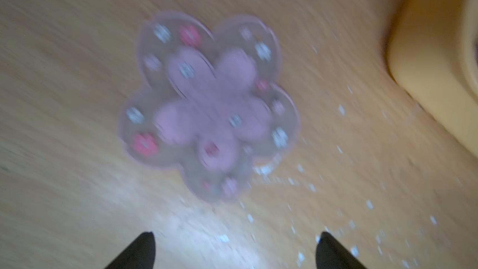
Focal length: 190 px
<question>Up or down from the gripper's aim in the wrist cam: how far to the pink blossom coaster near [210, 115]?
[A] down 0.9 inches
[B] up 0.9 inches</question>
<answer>[B]</answer>
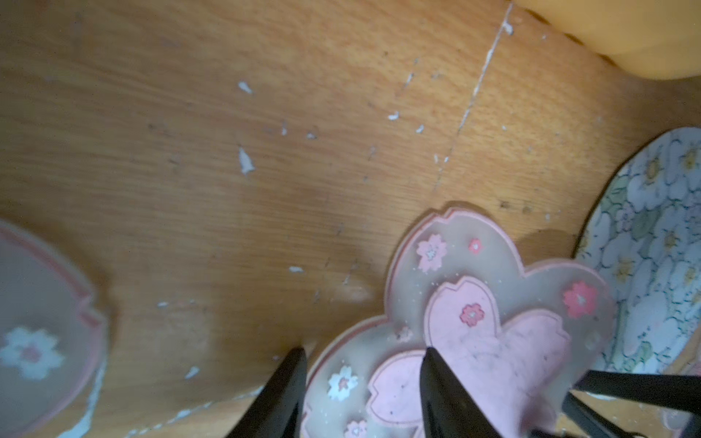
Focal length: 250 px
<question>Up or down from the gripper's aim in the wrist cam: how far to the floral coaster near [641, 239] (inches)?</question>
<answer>up 0.3 inches</answer>
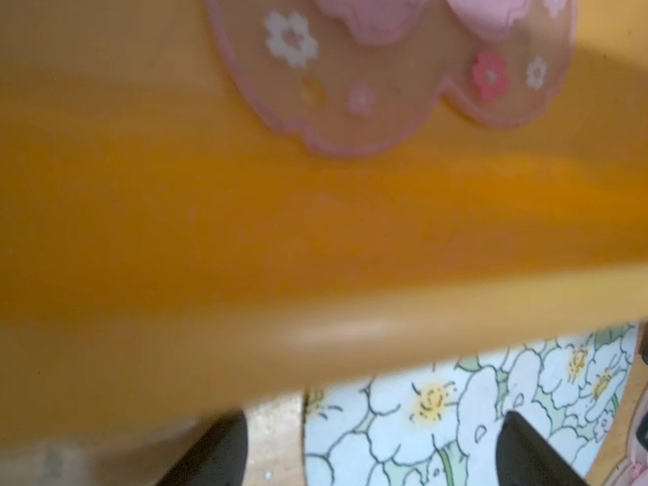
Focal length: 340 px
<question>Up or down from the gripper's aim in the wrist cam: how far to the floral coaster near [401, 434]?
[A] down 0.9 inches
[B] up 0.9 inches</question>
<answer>[A]</answer>
